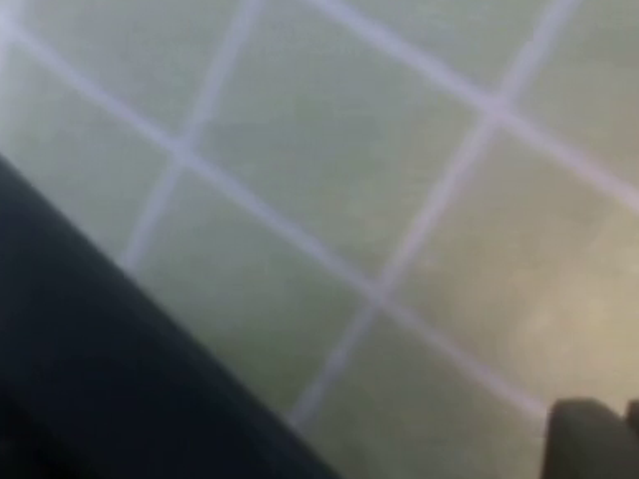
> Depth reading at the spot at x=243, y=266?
~22.1 centimeters.
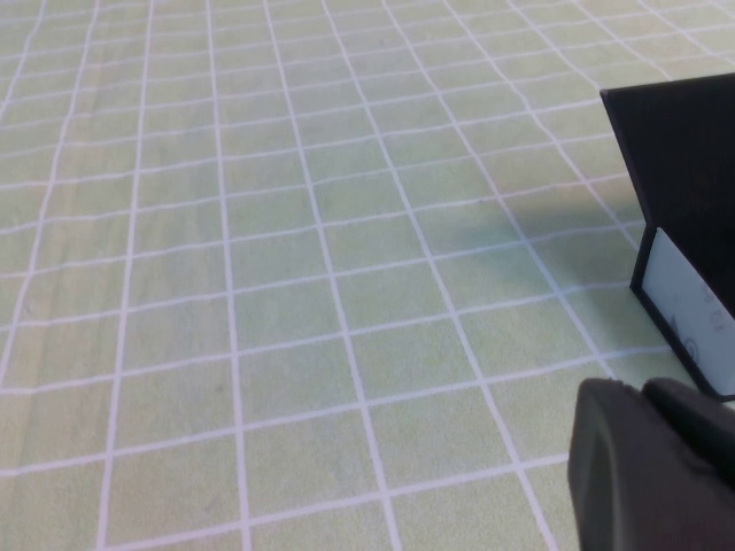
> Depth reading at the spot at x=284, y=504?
~23.9 centimeters.
